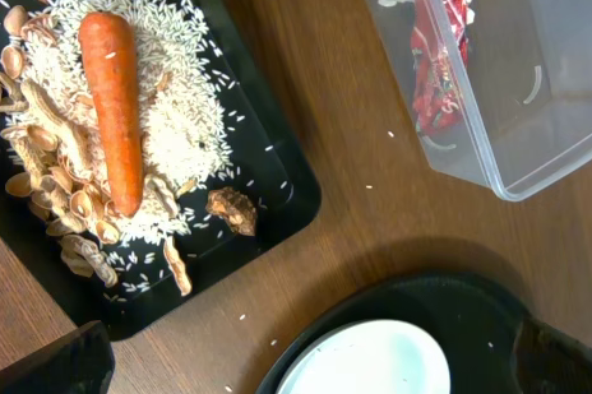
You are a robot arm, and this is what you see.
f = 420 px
Question: Give the horizontal offset in the image from the fingertips to the carrot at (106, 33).
Answer: Compared with the fingertips, the carrot sits off to the side by 12.7 centimetres to the left.

Question: Give the horizontal offset in the image from the fingertips to the brown chunk at (231, 207).
Answer: Compared with the fingertips, the brown chunk at (231, 207) sits off to the side by 6.2 centimetres to the left.

Question: Give the horizontal offset in the image from the fingertips to the red snack wrapper.
Answer: Compared with the fingertips, the red snack wrapper sits off to the side by 9.0 centimetres to the right.

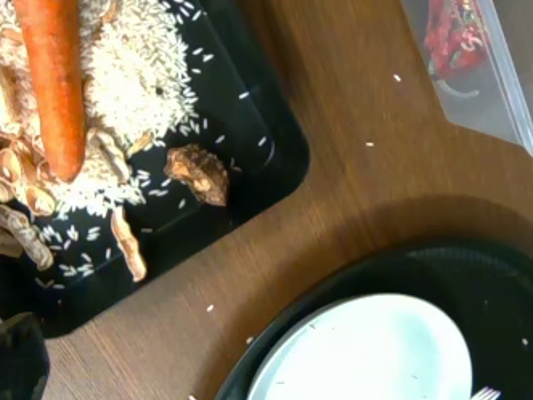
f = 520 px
Question: Give the horizontal offset in the image from the fingertips to the brown chunk at (196, 169).
Answer: Compared with the fingertips, the brown chunk at (196, 169) sits off to the side by 6.2 centimetres to the left.

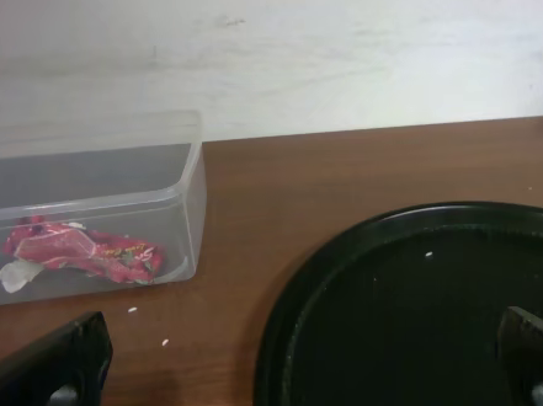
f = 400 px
Question: Give the horizontal offset in the image from the fingertips to the red snack wrapper.
Answer: Compared with the fingertips, the red snack wrapper sits off to the side by 19.3 centimetres to the left.

